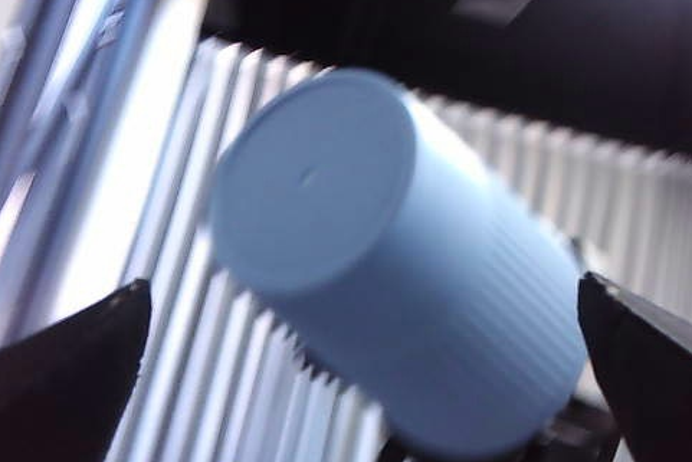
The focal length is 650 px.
The gap from the gripper tips to the pale blue ribbed cup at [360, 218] is around 3.5 cm.
